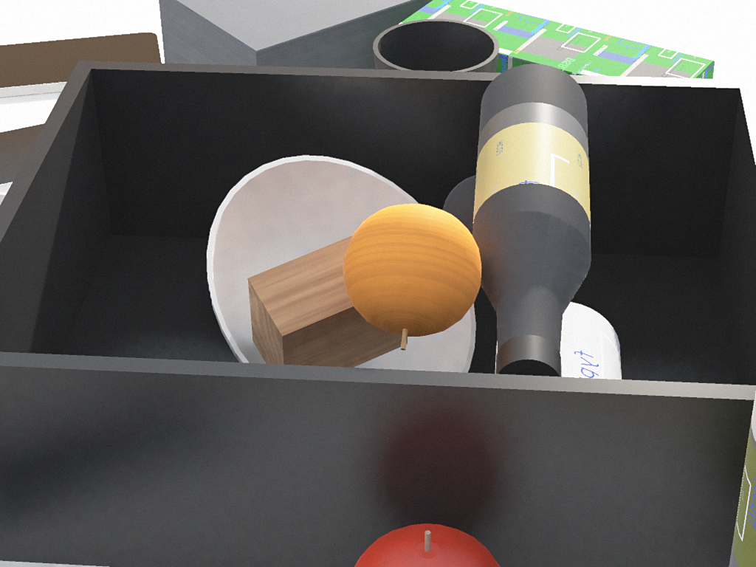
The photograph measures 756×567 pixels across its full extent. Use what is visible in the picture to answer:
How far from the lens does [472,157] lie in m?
0.97

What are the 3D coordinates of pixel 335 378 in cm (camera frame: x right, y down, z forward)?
(-1.9, 4.1, 70.6)

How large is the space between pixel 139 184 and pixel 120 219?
0.098 feet

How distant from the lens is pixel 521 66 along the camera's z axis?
89.6 cm

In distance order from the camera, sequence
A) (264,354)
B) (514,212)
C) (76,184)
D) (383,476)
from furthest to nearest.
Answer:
(76,184), (264,354), (514,212), (383,476)

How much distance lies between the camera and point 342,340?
0.82 meters

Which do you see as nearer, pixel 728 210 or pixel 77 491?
pixel 77 491

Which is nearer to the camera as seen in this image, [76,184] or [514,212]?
[514,212]

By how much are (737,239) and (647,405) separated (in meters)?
0.25

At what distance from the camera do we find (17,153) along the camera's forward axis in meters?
1.10

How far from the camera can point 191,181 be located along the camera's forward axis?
0.99 metres

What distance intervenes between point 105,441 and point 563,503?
0.21 meters

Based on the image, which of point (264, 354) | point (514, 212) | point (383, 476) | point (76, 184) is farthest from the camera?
point (76, 184)

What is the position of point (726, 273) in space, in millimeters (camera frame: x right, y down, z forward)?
(206, -6, 951)

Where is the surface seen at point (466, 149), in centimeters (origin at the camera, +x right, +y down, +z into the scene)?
(5.3, -8.0, 96.5)

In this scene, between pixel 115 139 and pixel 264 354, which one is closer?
pixel 264 354

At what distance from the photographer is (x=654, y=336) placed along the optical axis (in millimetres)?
926

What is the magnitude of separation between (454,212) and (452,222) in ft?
0.45

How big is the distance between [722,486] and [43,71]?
0.68m

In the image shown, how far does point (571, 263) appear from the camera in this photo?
784 millimetres

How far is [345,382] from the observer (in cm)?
70.4

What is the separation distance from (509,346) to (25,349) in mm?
270

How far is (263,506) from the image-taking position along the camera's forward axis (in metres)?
0.75
